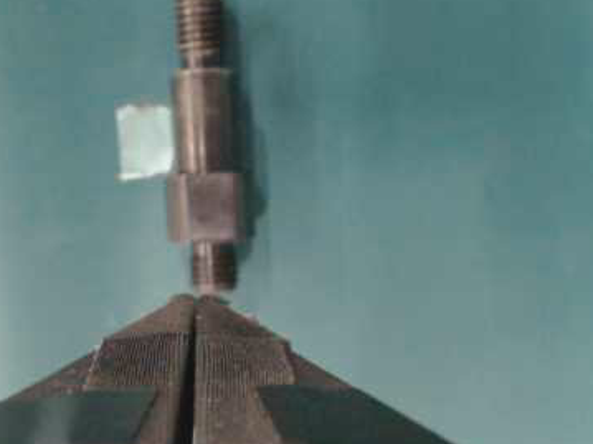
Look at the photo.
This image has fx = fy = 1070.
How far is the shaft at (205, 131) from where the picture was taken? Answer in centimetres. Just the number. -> 21.7
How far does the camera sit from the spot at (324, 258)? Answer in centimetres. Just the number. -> 24.1
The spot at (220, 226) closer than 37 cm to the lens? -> Yes
